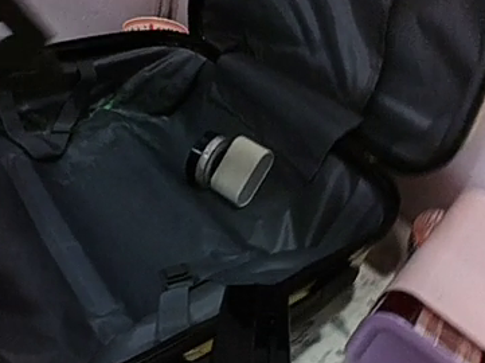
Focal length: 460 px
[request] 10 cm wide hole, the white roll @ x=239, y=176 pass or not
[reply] yes
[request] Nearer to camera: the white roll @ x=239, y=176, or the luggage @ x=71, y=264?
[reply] the luggage
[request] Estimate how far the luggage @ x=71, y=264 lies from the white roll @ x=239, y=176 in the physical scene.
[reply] 21.2 cm
